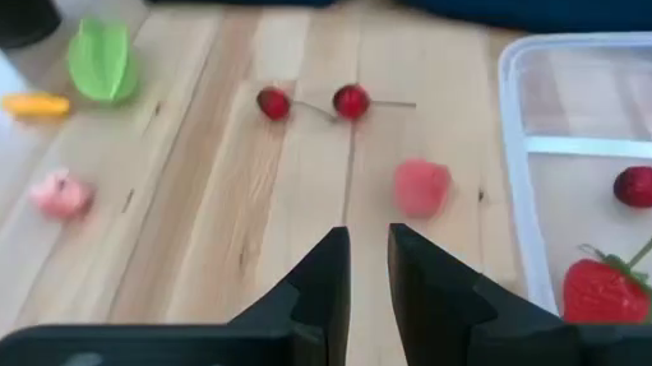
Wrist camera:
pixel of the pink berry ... (422,186)
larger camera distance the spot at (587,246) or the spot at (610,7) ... The spot at (610,7).
